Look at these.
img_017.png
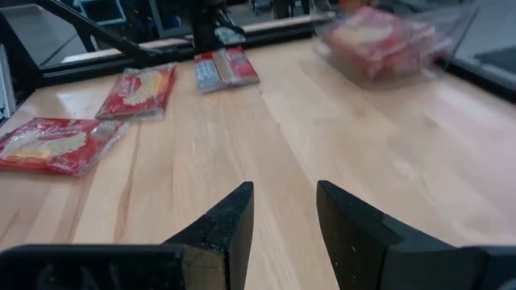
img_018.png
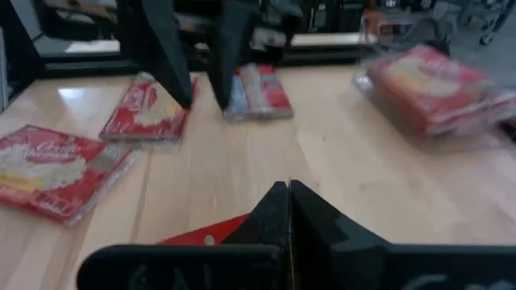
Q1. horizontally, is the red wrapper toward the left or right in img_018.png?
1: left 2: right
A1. 1

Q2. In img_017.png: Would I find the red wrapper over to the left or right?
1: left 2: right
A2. 2

